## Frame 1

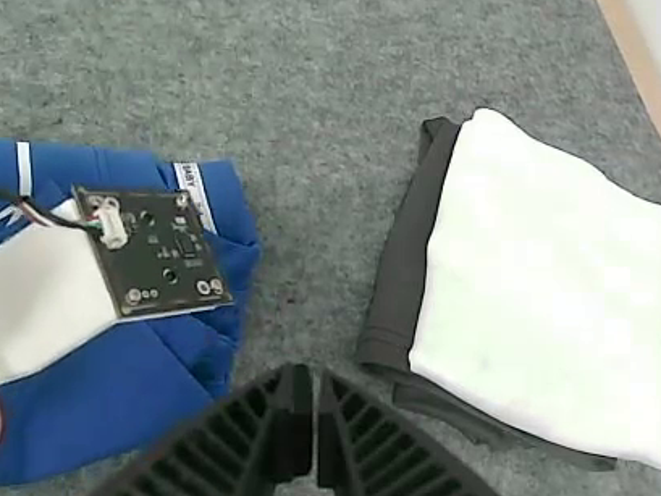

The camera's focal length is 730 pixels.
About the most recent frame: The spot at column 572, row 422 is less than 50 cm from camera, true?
Yes
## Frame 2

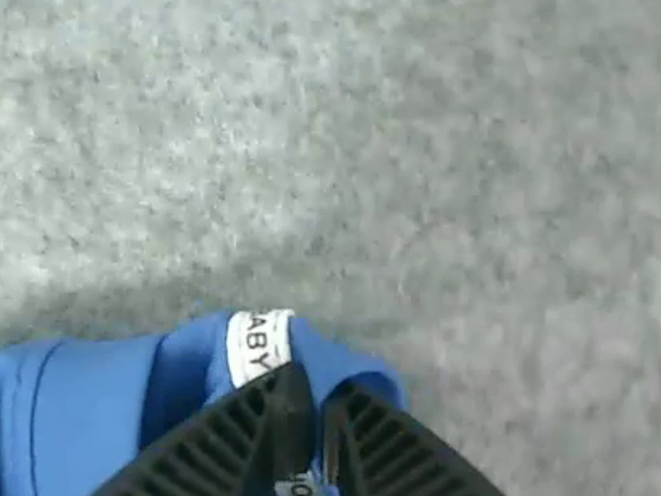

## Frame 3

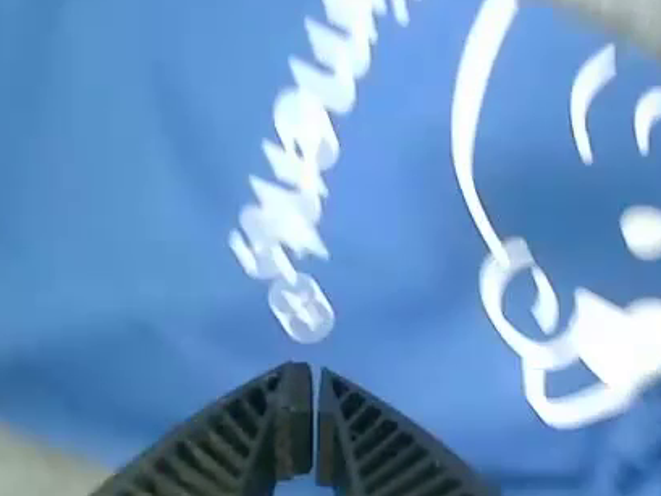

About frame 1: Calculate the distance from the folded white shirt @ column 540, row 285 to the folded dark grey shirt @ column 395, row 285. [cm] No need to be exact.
About 8 cm
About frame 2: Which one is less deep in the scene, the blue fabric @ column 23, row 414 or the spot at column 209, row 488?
The spot at column 209, row 488
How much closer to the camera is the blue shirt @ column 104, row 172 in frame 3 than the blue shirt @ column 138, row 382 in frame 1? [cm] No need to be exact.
10 cm
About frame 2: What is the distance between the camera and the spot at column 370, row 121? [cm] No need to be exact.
About 14 cm
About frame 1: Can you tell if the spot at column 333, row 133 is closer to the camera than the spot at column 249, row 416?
No
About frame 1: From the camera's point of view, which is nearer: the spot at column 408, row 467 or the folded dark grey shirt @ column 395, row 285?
The spot at column 408, row 467
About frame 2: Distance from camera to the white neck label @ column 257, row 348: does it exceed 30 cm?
No
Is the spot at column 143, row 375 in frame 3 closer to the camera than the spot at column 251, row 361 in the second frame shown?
No
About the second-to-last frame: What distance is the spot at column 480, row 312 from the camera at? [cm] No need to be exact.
About 14 cm
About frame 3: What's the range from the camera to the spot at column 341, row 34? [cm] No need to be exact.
About 17 cm
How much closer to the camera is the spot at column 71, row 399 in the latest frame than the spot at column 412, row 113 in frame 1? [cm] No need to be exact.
25 cm
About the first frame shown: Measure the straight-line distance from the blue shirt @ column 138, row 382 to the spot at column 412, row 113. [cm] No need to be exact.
About 24 cm
